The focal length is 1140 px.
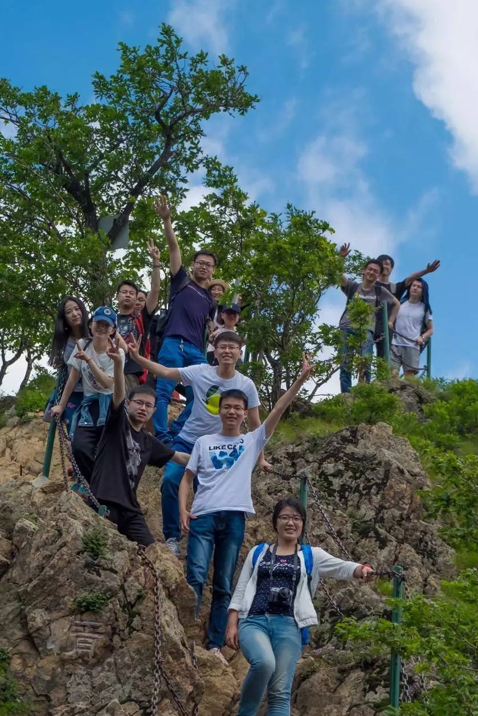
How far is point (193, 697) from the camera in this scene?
9165mm

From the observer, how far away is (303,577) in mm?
9232

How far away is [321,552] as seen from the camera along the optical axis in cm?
952

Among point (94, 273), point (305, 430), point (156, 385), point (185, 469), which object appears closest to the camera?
point (185, 469)

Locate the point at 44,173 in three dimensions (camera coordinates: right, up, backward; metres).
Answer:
(-3.91, 3.71, -22.89)

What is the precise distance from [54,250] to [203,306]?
7878mm

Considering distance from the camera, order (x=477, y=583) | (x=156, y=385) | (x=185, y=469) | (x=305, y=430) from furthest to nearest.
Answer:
1. (x=305, y=430)
2. (x=156, y=385)
3. (x=185, y=469)
4. (x=477, y=583)

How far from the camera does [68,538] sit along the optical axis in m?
9.75

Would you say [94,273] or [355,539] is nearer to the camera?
[355,539]

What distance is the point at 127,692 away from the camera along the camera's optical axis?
28.9ft

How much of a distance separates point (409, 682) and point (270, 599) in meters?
1.54

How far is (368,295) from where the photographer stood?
18.4 m

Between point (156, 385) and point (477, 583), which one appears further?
point (156, 385)

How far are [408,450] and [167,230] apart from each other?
4.19 metres

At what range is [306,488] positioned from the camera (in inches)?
442

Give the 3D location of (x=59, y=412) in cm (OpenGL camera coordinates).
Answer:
(-188, -57, -1189)

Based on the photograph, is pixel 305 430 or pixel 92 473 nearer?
pixel 92 473

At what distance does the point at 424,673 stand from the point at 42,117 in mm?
16792

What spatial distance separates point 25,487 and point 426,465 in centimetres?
485

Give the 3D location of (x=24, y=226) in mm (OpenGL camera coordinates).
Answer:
(-4252, 2599, -22540)

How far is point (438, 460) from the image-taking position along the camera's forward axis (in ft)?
30.4

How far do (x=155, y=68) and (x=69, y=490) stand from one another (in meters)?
15.0

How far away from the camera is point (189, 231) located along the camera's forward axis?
887 inches
